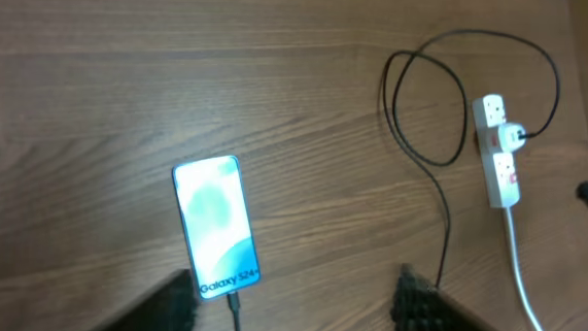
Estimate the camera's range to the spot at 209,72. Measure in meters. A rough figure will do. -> About 0.41m from the camera.
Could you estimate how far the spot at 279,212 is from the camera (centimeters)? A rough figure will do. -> The depth is 44cm.
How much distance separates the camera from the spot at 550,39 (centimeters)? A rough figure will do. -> I'd say 75cm.
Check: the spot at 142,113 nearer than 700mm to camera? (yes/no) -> yes
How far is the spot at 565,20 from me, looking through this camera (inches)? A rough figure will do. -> 31in from the camera.
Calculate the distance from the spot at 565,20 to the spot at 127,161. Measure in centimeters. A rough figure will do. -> That's roughly 99cm.
